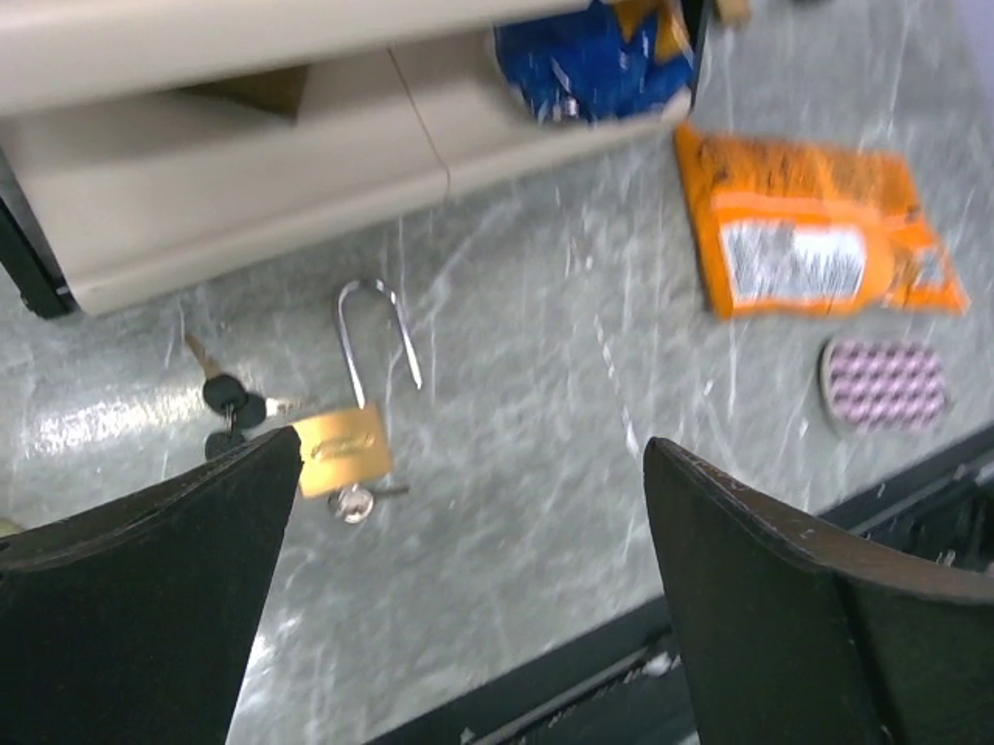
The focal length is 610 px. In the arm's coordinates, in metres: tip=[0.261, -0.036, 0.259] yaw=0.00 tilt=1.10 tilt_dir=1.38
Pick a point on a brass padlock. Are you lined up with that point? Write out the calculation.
Brass padlock: pixel (344, 443)
Where the gripper would land if lowered straight down: (345, 472)
Offset right in the picture ≈ -0.002 m
Offset up in the picture ≈ 0.018 m
Picture right, in the arm's axes = (cos(yaw), sin(yaw)) = (cos(0.00), sin(0.00)) = (1.000, 0.000)
Picture up, in the arm's axes = (-sin(yaw), cos(yaw)) = (0.000, 1.000)
Move = offset right × picture right + offset up × picture up = -0.002 × (1.000, 0.000) + 0.018 × (0.000, 1.000) = (-0.002, 0.018) m
Goal = tip + move = (0.261, -0.036) + (-0.002, 0.018) = (0.259, -0.018) m
Distance to move = √((-0.002)² + 0.018²) = 0.018 m
Lined up (within 0.02 m)? 0.018 < 0.02, so yes
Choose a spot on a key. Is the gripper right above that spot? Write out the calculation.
Key: pixel (222, 388)
Where the gripper would land if lowered straight down: (345, 472)
Offset right in the picture ≈ -0.073 m
Offset up in the picture ≈ 0.047 m
Picture right, in the arm's axes = (cos(yaw), sin(yaw)) = (cos(0.00), sin(0.00)) = (1.000, 0.000)
Picture up, in the arm's axes = (-sin(yaw), cos(yaw)) = (0.000, 1.000)
Move = offset right × picture right + offset up × picture up = -0.073 × (1.000, 0.000) + 0.047 × (0.000, 1.000) = (-0.073, 0.047) m
Goal = tip + move = (0.261, -0.036) + (-0.073, 0.047) = (0.188, 0.011) m
Distance to move = √((-0.073)² + 0.047²) = 0.087 m
Lined up (within 0.02 m)? 0.087 ≥ 0.02, so no
